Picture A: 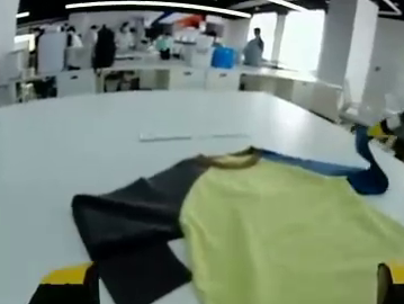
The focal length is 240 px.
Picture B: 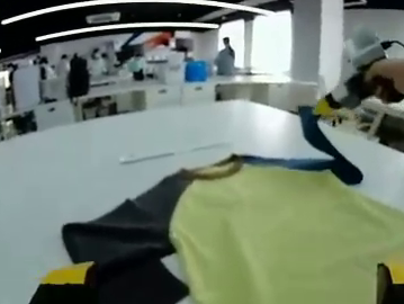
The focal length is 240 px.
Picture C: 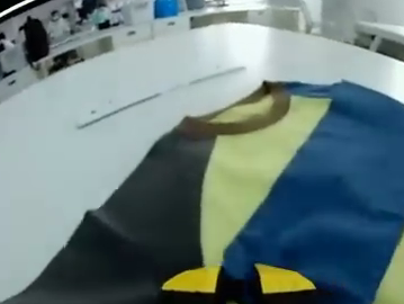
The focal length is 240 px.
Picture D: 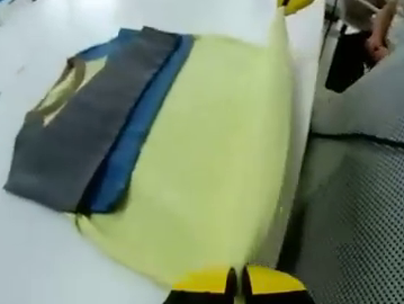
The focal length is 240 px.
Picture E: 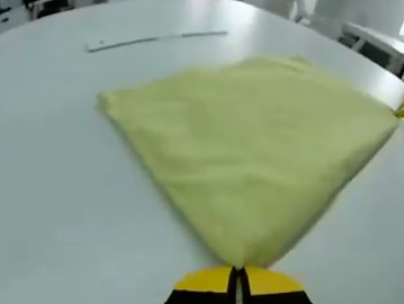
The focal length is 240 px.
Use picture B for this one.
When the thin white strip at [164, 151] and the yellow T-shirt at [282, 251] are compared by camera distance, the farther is the thin white strip.
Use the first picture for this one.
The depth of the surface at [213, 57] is 2.6 metres.
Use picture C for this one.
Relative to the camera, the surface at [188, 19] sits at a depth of 2.1 metres.
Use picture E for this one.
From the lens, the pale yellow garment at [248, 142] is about 0.2 metres away.
